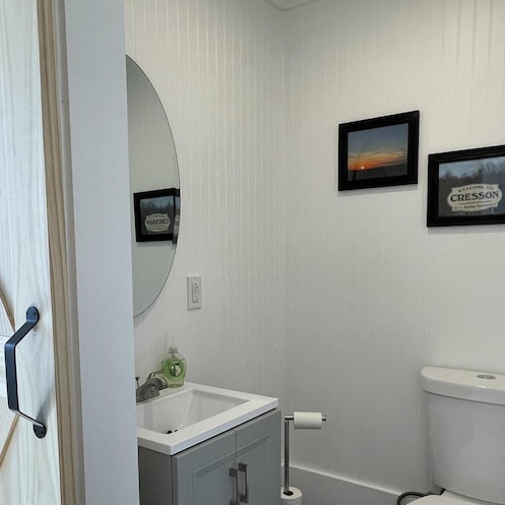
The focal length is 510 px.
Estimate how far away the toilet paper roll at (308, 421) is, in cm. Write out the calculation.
Edges: (293, 420), (324, 421)
Physical size ~ 11.2 cm
Size in the image = sqrt((324 - 293)**2 + (421 - 420)**2) = 31 px
Depth = focal length * physical size / size in the image = 510 * 11.2 / 31 = 184.3 cm
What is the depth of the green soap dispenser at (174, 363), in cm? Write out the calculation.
Edges: (172, 338), (172, 388)
Physical size ~ 17.3 cm
Size in the image = 388 - 338 = 50 px
Depth = focal length * physical size / size in the image = 510 * 17.3 / 50 = 176.5 cm
